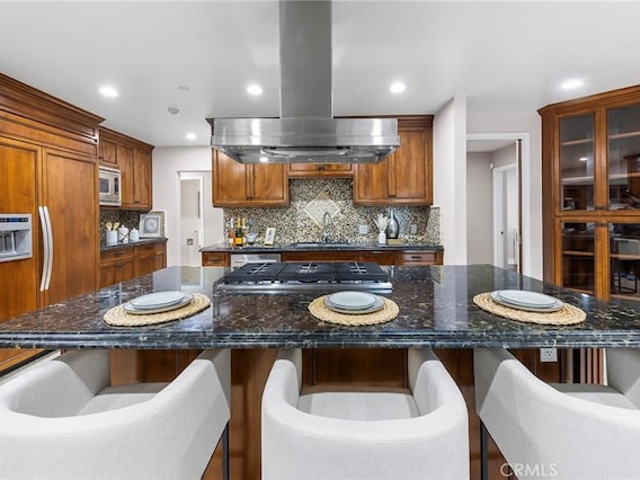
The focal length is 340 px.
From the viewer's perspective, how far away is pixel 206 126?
167 inches

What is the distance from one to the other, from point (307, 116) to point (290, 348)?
1249 mm

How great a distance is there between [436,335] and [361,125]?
121 cm

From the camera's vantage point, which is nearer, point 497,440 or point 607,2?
point 497,440

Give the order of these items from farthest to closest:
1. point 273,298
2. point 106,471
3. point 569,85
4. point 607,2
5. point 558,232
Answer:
1. point 558,232
2. point 569,85
3. point 607,2
4. point 273,298
5. point 106,471

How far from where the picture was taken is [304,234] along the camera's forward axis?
435cm

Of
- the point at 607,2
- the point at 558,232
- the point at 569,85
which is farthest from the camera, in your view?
the point at 558,232

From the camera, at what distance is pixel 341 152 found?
2035mm

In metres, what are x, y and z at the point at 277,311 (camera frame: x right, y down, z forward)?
(-0.15, 0.26, 1.24)

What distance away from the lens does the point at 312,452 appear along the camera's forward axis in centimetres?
68

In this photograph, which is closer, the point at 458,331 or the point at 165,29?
the point at 458,331

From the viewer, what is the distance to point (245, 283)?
1651 millimetres

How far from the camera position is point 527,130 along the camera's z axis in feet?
11.9

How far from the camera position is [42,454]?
2.24ft

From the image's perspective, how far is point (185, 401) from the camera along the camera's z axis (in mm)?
852

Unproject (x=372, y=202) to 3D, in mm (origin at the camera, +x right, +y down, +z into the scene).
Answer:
(618, -444, 3941)

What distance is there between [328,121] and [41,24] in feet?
5.99

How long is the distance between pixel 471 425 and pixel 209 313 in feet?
3.59

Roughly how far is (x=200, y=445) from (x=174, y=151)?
5231 mm

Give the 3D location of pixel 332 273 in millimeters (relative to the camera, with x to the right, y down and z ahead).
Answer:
(70, 175, 1775)

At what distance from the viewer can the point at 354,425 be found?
683 mm

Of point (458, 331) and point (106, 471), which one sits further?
point (458, 331)

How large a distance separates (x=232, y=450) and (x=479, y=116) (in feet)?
12.6
